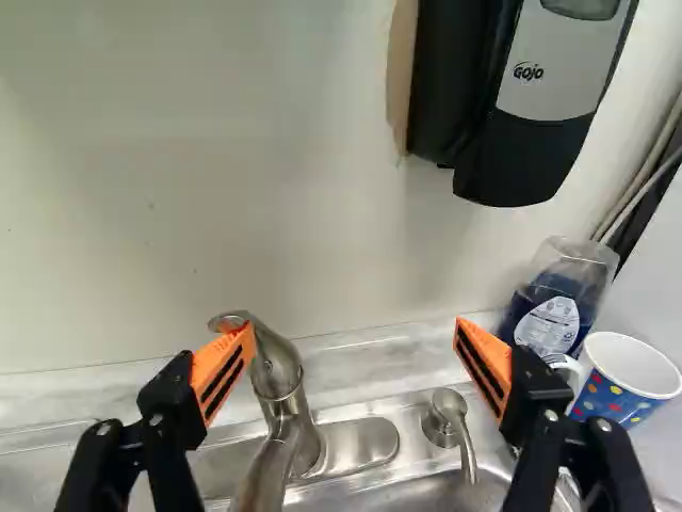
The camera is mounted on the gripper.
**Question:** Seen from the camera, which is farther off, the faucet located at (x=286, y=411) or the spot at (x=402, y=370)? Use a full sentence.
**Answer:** Looking at the faucet located at (x=286, y=411) and the spot at (x=402, y=370), the one further back is the spot at (x=402, y=370).

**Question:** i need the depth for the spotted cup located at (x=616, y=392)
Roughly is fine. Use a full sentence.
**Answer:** Seen from the camera, the spotted cup located at (x=616, y=392) lies at a depth of 26 centimeters.

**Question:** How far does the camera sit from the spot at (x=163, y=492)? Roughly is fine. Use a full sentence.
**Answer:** The camera is separated from the spot at (x=163, y=492) by 8 centimeters.

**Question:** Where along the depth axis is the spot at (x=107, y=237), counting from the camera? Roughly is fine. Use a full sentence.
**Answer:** Looking through the camera, the spot at (x=107, y=237) is about 24 centimeters away.

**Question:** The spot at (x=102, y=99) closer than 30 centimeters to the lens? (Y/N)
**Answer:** Y

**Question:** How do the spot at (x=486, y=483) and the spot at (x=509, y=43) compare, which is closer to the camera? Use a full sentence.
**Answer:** Between the spot at (x=486, y=483) and the spot at (x=509, y=43), the one more in the foreground is the spot at (x=509, y=43).

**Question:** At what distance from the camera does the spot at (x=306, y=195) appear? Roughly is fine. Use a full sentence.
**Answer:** Along the camera's viewing axis, the spot at (x=306, y=195) is 26 centimeters out.

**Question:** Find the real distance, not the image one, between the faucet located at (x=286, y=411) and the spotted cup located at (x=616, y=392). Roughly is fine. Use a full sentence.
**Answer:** Between the faucet located at (x=286, y=411) and the spotted cup located at (x=616, y=392), the distance is 34 centimeters.

